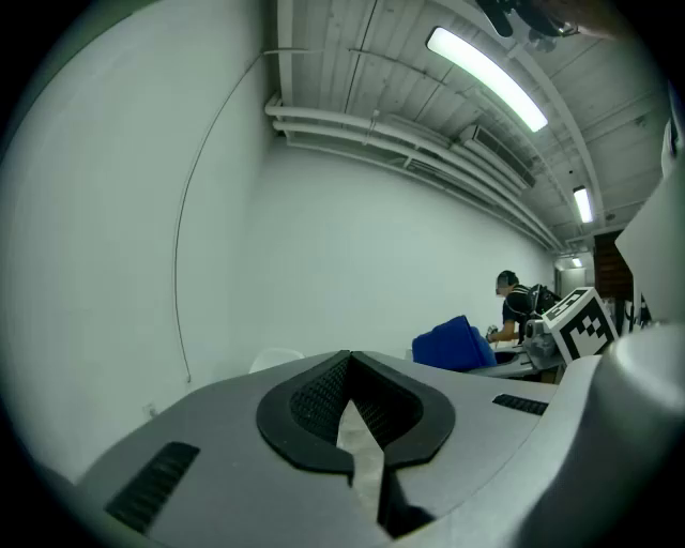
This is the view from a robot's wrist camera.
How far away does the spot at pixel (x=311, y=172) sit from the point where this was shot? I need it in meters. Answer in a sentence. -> From where the picture was taken, the spot at pixel (x=311, y=172) is about 1.61 meters away.
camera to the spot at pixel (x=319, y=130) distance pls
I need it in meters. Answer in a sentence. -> Seen from the camera, the spot at pixel (x=319, y=130) lies at a depth of 1.34 meters.
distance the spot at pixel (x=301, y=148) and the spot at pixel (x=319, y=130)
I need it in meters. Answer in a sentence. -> Measured point to point, the spot at pixel (x=301, y=148) and the spot at pixel (x=319, y=130) are 0.38 meters apart.
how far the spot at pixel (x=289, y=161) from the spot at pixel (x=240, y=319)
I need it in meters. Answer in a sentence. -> The Euclidean distance from the spot at pixel (x=289, y=161) to the spot at pixel (x=240, y=319) measures 1.77 meters.
